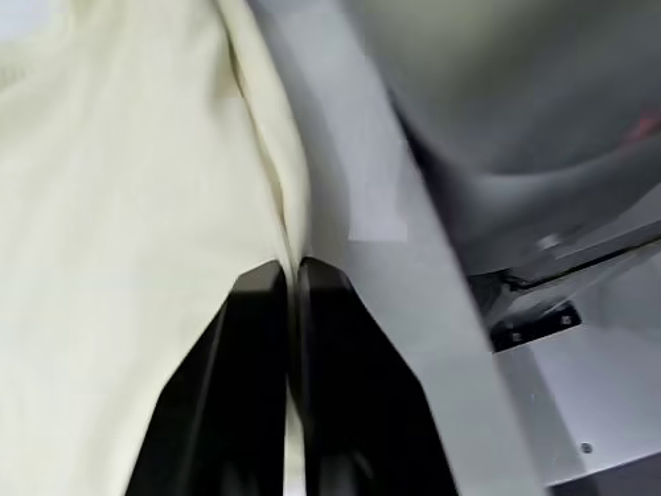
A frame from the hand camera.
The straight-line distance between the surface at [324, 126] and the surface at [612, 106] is 3 in.
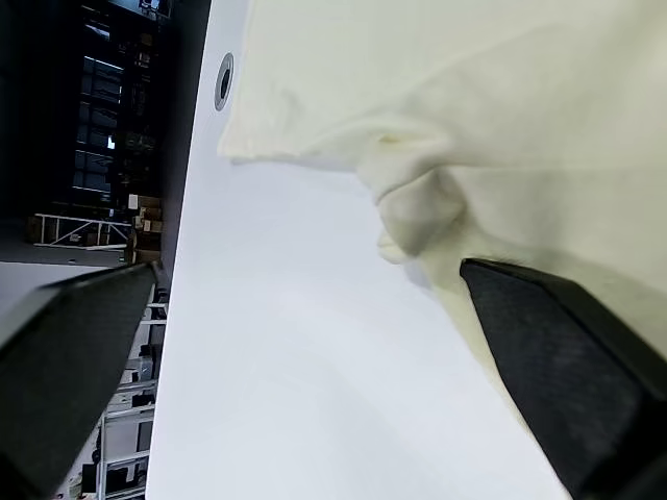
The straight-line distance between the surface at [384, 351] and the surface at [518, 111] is 4 in.
